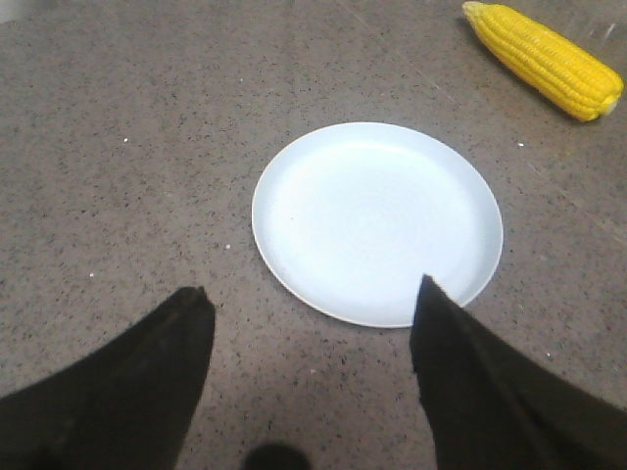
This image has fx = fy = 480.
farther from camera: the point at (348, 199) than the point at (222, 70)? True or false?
False.
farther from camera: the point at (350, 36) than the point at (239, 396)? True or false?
True.
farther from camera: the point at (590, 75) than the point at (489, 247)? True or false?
True.
